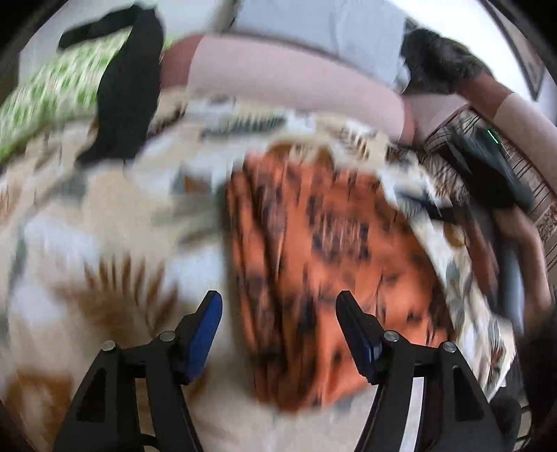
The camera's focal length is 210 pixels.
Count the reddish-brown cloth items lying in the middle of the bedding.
Just one.
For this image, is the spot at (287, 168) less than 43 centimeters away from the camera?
yes
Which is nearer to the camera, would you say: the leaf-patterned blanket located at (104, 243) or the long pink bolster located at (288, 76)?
the leaf-patterned blanket
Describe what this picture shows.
A reddish-brown piece of clothing or cloth lies on patterned bedding, with a long pinkish bolster and dark fabric behind it and black gripper fingers at the bottom edge.
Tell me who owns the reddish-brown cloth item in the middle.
The photo doesn't show who owns it, so I can't tell.
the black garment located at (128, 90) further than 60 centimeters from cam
no
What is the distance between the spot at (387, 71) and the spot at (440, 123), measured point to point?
25.6 centimeters
